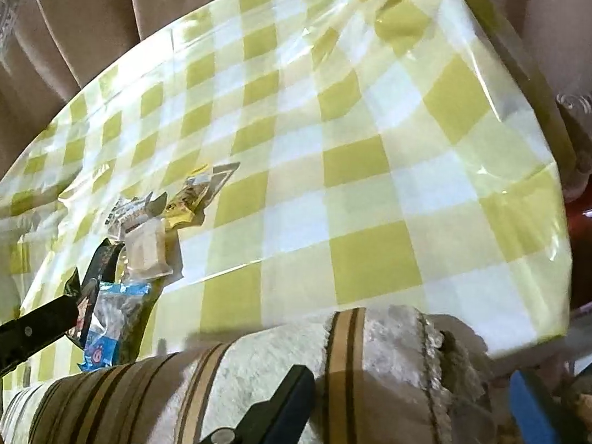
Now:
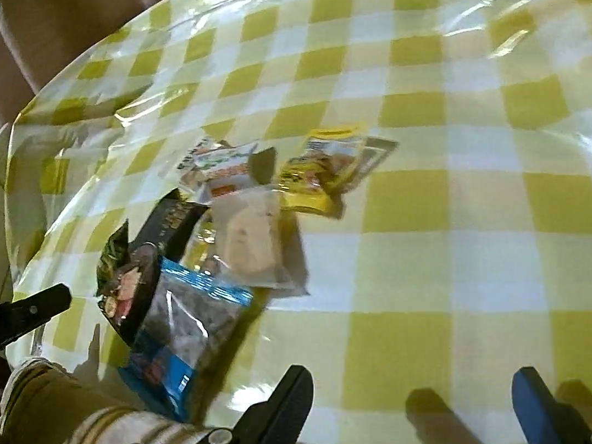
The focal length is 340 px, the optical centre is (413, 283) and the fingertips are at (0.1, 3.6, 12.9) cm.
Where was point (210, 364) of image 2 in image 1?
[128, 338]
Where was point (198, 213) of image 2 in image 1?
[119, 248]
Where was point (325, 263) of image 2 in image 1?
[192, 254]
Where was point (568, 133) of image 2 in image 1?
[363, 109]
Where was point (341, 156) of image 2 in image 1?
[201, 183]
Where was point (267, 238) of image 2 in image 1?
[154, 247]
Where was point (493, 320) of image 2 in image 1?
[290, 256]
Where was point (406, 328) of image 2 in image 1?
[235, 278]
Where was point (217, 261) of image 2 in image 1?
[128, 269]
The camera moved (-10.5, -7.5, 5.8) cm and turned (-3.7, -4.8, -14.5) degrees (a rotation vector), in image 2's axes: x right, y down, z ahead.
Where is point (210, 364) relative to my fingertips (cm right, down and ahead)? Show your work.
In image 1: (128, 338)
Lens distortion: too large to triangulate
Depth ≈ 17.2 cm
Right of the camera ≈ -12.1 cm
Down from the camera ≈ 4.8 cm
From the fingertips = (right, down, depth) - fingertips = (-12.1, 4.8, 17.2) - (0.1, 3.6, 12.9) = (-12.2, 1.2, 4.3) cm
Would the fingertips close on that exact spot? no
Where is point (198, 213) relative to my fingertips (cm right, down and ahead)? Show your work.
In image 1: (119, 248)
Lens distortion: too large to triangulate
Depth ≈ 22.4 cm
Right of the camera ≈ -16.9 cm
Down from the camera ≈ -5.5 cm
From the fingertips = (right, down, depth) - fingertips = (-16.9, -5.5, 22.4) - (0.1, 3.6, 12.9) = (-17.0, -9.1, 9.5) cm
Would the fingertips close on that exact spot? no
